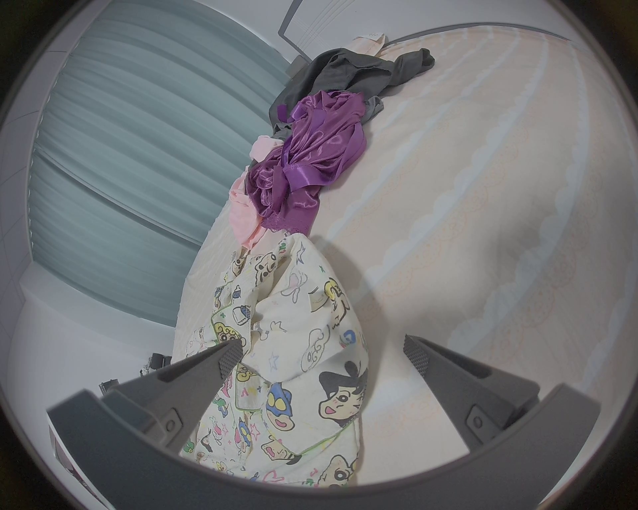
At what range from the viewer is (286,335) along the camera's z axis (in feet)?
0.575

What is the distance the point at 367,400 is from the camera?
0.098 meters

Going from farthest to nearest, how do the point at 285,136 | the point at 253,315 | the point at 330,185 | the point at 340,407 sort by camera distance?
1. the point at 285,136
2. the point at 330,185
3. the point at 253,315
4. the point at 340,407

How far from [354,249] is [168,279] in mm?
2178

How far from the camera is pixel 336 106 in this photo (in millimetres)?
221

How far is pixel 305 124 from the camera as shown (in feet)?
0.730

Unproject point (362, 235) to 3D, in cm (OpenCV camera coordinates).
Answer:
(4.2, -1.9, 16.4)

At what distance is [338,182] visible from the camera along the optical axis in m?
0.226

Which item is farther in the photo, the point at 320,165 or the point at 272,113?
the point at 272,113

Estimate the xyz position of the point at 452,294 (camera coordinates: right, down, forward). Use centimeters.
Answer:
(8.5, 2.5, 9.1)

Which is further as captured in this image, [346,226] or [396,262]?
[346,226]

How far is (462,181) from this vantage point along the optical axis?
109 mm

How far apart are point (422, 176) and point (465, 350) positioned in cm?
14.5

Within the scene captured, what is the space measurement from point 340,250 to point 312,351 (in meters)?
0.101

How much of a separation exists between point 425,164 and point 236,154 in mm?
1467

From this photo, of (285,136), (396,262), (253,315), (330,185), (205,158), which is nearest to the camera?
(396,262)

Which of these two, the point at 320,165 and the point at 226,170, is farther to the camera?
the point at 226,170

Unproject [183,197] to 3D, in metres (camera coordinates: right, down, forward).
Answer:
(-1.145, -0.491, 1.180)

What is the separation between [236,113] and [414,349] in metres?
1.584

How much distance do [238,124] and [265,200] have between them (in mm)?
1294

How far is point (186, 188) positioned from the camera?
1.154 m

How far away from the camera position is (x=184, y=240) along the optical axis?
1.384m

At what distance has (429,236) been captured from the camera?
0.117 m
